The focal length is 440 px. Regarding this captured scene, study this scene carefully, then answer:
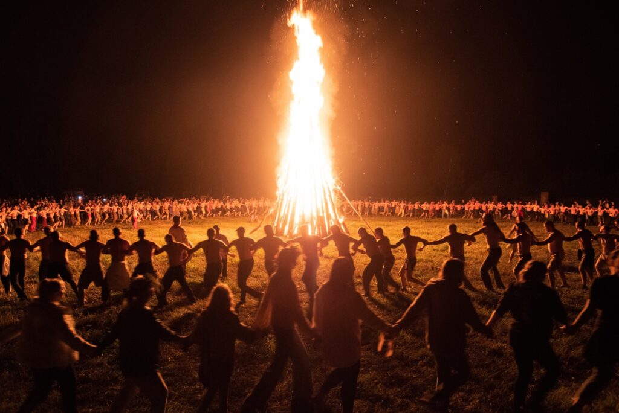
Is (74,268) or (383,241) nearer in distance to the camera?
(383,241)

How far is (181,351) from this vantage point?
780 centimetres

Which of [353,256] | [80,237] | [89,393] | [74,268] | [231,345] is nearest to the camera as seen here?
[231,345]

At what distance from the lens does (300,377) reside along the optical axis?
17.1 ft

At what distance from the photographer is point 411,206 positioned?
44000 mm

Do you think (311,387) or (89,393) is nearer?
(311,387)

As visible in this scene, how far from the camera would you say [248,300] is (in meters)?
10.8

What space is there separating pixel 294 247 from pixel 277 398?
2228mm

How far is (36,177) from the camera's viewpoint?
2943 inches

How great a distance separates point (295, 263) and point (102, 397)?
3.43 metres

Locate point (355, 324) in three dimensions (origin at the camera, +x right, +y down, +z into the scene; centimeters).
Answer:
(54, 138, 509)

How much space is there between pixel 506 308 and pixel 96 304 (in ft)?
29.0

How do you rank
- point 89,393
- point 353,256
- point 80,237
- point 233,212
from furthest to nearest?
point 233,212 > point 80,237 > point 353,256 > point 89,393

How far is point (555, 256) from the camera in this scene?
11.1m

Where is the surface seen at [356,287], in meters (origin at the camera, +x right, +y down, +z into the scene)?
(1.35, 2.30, 12.40)

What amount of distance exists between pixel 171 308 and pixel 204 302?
2.76 ft

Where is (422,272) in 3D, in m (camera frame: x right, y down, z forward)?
(3.76, 2.19, 14.53)

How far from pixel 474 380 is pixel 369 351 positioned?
74.3 inches

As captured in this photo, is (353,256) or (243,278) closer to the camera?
(243,278)

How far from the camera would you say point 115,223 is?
3344 cm

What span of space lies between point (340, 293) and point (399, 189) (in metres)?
69.0

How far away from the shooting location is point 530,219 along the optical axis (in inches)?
1543

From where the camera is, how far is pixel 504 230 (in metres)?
28.9
